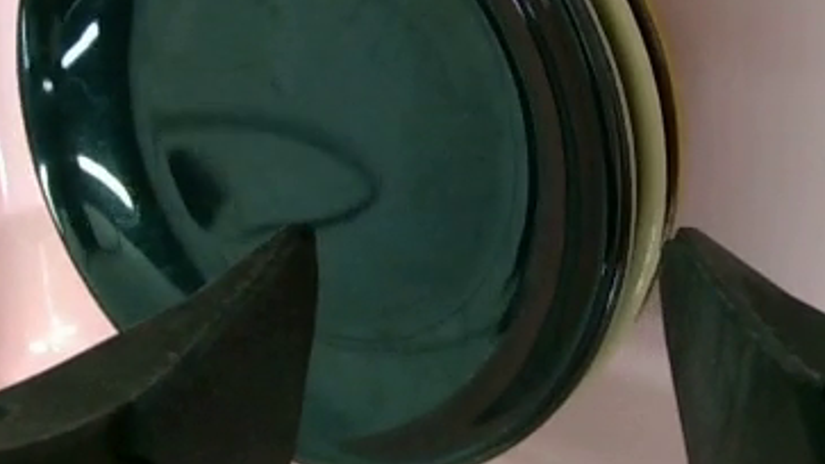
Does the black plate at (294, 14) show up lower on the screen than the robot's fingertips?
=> nope
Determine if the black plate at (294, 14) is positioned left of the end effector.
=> yep
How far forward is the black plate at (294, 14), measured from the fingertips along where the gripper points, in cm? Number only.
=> 5.7
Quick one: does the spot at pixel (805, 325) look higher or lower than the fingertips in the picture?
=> lower
